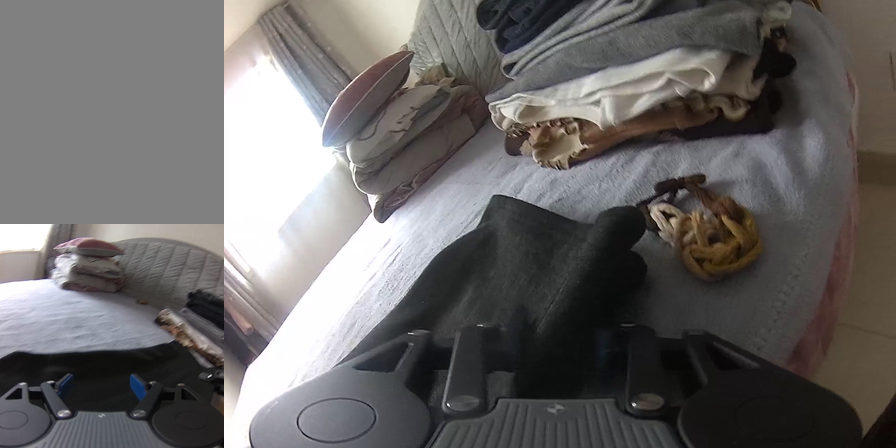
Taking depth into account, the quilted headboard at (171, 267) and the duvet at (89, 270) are 0.629 m apart.
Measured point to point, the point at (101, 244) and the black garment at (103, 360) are 0.895 m apart.
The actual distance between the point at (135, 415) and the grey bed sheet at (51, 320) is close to 0.411 m.
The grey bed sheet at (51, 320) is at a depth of 0.394 m.
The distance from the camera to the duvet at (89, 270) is 0.844 m.
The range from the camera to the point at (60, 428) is 0.042 m.
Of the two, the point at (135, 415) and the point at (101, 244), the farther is the point at (101, 244).
